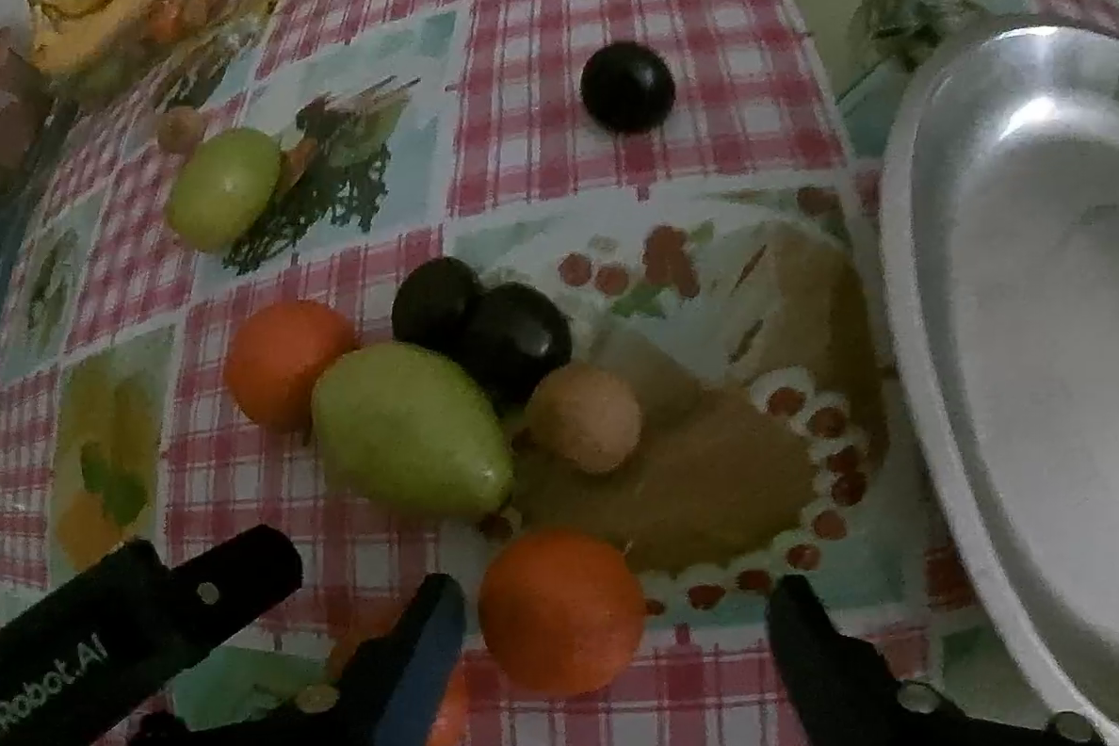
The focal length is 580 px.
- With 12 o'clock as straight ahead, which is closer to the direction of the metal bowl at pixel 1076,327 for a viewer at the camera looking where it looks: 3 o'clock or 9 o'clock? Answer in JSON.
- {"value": "3 o'clock"}
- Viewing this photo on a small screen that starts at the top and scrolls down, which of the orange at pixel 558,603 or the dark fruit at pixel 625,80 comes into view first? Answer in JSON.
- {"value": "the dark fruit"}
